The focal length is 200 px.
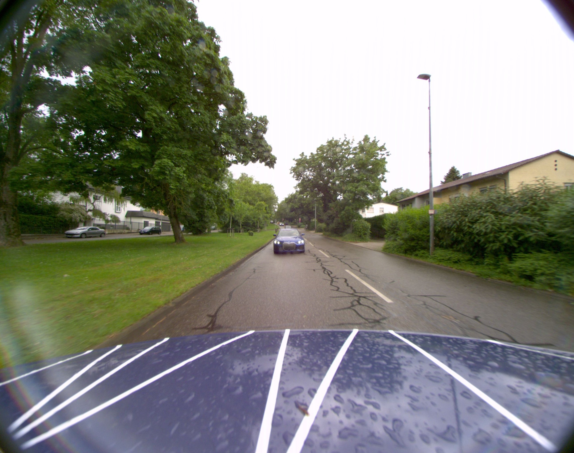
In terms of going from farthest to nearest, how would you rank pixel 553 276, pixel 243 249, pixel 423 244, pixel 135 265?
1. pixel 243 249
2. pixel 423 244
3. pixel 135 265
4. pixel 553 276

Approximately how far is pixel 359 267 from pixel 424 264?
3390 millimetres

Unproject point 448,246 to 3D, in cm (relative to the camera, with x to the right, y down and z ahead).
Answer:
(681, 74, 853)

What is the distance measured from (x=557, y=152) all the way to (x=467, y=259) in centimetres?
2705

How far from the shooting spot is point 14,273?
5795 mm

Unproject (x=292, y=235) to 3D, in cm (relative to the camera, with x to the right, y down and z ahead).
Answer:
(28, 44, 1393)

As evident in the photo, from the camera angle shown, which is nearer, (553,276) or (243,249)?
(553,276)

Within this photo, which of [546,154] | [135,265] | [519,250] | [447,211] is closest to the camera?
[519,250]

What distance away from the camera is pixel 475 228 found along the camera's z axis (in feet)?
22.3

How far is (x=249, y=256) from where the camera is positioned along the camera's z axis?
422 inches

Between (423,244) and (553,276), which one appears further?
(423,244)

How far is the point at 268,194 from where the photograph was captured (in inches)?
2386

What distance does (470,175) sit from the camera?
30.3 m

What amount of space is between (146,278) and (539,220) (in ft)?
38.7

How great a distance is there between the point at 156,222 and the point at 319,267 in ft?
173

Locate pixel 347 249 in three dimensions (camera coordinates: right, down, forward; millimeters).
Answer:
(4450, 1542, 15112)

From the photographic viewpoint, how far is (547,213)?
5741 mm

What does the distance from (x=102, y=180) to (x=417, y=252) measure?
18.6 meters

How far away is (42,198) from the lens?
26.0 meters

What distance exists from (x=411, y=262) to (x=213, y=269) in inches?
360

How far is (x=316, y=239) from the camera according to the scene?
961 inches

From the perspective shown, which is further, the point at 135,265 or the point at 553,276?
the point at 135,265

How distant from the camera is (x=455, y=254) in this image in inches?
333
